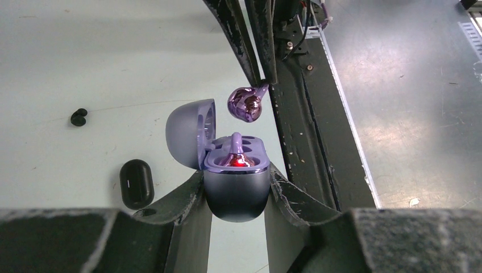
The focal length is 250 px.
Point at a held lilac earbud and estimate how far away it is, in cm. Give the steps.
Position in the image: (248, 104)
Opposite edges: (241, 119), (250, 87)
Size in pixels = √((250 − 241)² + (119 − 87)²) = 33 px
Actual size ≈ 1.7 cm
Distance from the camera = focal length × actual size / size in pixels = 250 × 1.7 / 33 = 12.9 cm
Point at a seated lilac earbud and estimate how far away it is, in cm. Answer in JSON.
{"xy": [235, 152], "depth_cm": 9.6}
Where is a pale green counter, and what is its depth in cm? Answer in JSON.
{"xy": [84, 57], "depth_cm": 39.5}
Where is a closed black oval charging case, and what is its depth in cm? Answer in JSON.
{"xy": [137, 182], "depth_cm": 31.4}
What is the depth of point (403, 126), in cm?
42.2
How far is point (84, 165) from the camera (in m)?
0.334
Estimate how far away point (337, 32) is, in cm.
48.6
